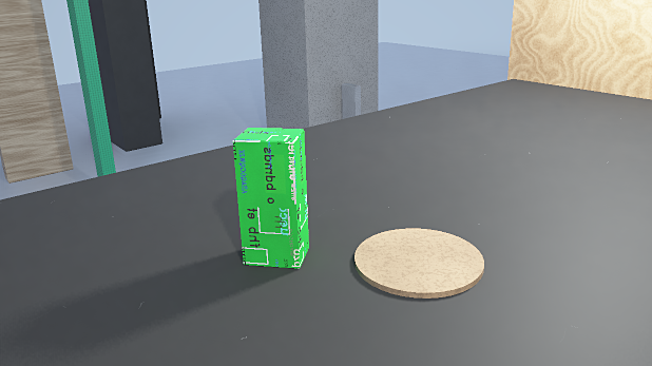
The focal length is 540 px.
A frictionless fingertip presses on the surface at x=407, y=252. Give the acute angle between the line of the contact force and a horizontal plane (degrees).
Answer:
Approximately 90°.
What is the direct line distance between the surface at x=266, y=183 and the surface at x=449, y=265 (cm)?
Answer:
Approximately 13.6 centimetres.
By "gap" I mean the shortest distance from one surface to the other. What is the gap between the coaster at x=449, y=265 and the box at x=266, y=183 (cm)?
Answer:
Approximately 3.6 centimetres.
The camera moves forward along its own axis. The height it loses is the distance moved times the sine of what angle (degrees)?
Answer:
Approximately 22°.
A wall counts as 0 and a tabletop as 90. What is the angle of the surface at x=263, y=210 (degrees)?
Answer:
Approximately 0°.
